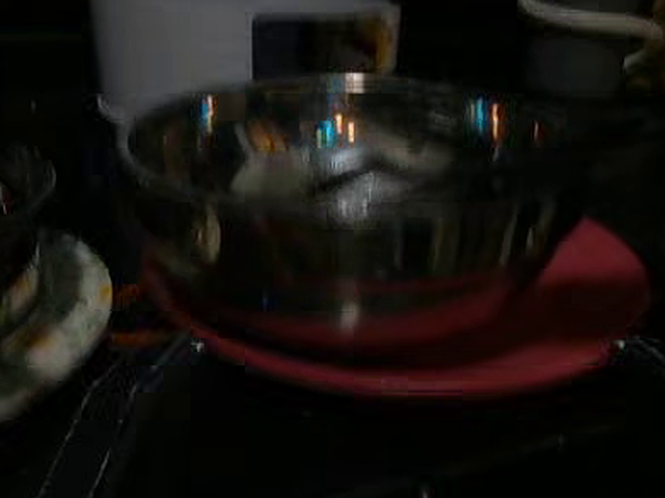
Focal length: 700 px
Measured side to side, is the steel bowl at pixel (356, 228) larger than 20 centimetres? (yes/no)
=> no
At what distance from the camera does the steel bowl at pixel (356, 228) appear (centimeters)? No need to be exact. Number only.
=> 19
